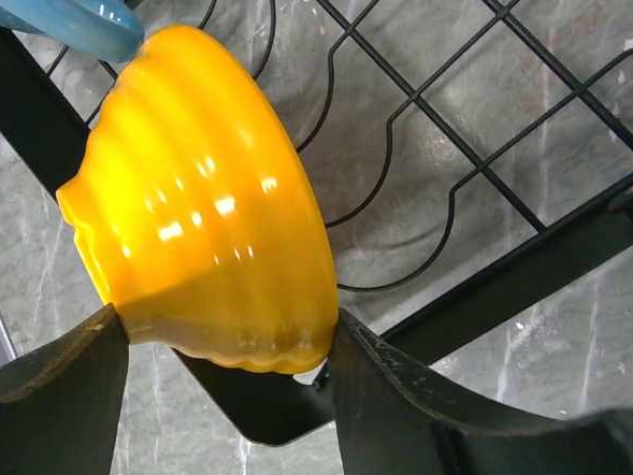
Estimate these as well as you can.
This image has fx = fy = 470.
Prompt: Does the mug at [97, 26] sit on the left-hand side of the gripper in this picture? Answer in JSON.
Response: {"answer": true}

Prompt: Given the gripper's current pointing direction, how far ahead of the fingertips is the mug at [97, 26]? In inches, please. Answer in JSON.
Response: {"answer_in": 3.5}

